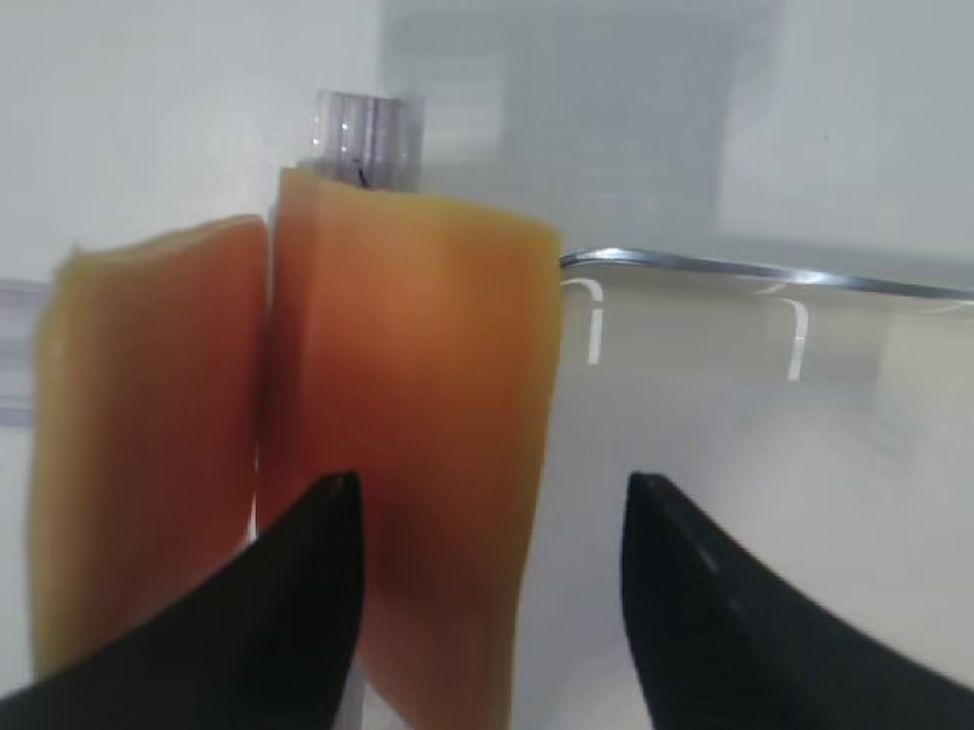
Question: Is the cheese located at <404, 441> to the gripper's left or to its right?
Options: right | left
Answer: left

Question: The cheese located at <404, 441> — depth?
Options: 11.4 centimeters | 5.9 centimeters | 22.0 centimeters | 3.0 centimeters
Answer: 11.4 centimeters

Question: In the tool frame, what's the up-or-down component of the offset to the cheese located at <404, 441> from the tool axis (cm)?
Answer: up 1.3 centimeters

